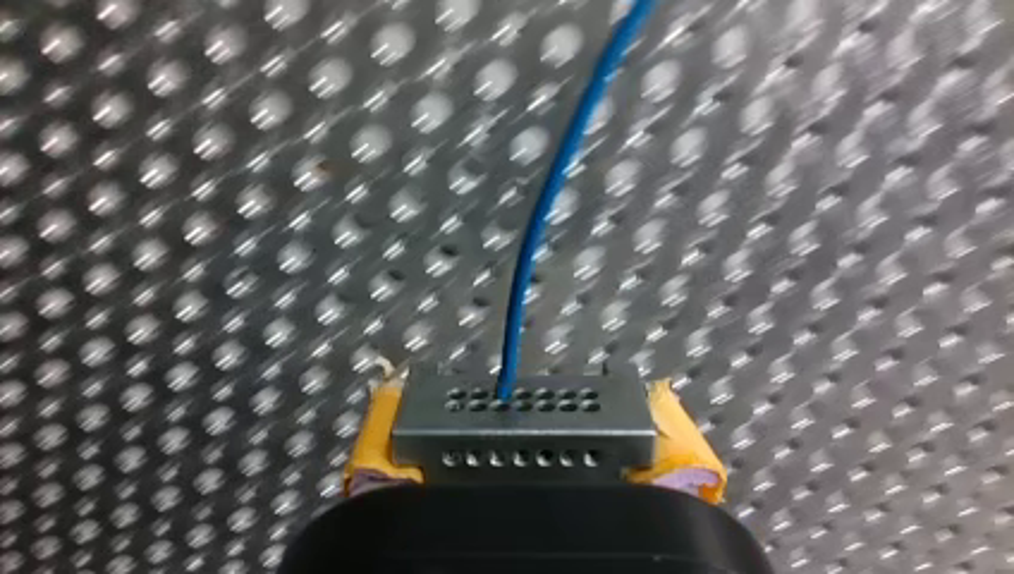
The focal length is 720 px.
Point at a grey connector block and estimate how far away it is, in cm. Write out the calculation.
Location: (567, 434)
Endpoints: (395, 424), (651, 424)
Size in pixels = 651 - 395 = 256 px
Physical size ~ 4.0 cm
Depth = focal length * physical size / size in pixels = 720 * 4.0 / 256 = 11.2 cm
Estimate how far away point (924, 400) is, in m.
0.233
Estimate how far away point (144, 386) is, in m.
0.244
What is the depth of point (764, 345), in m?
0.227
